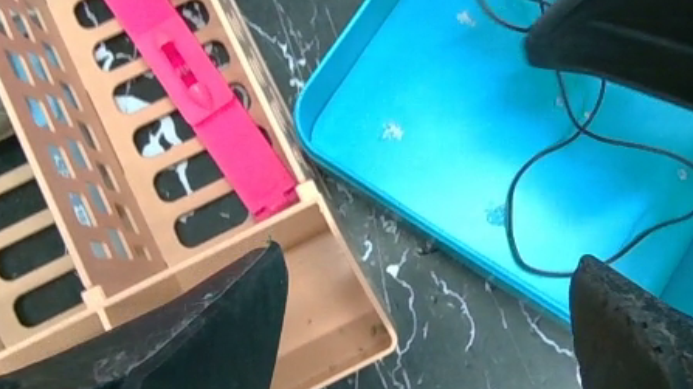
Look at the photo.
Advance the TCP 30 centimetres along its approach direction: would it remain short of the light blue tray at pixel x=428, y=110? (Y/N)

N

